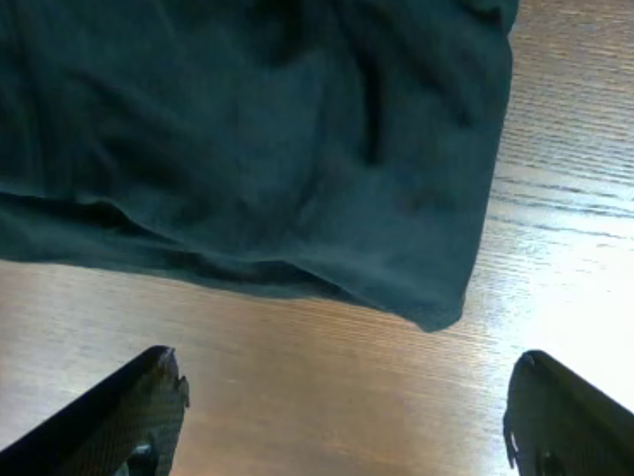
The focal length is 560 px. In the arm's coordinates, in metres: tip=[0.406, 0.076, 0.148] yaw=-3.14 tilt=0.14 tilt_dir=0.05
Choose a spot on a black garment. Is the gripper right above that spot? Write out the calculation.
Black garment: at (155, 66)
Where the gripper would land: (394, 120)
Error right in the image ≈ -0.097 m
Error up in the image ≈ 0.016 m
Image right, in the arm's axes = (cos(yaw), sin(yaw)) = (cos(-3.14), sin(-3.14)) = (-1.000, -0.002)
Image up, in the arm's axes = (-sin(yaw), cos(yaw)) = (0.002, -1.000)
Move = error right * image right + error up * image up = -0.097 * (-1.000, -0.002) + 0.016 * (0.002, -1.000) = (0.097, -0.016) m
New position = tip + move = (0.406, 0.076) + (0.097, -0.016) = (0.503, 0.060) m
Length of the move = sqrt(0.097^2 + (-0.016)^2) = 0.098 m
Lined up (within 0.02 m)? 0.098 >= 0.02, so no
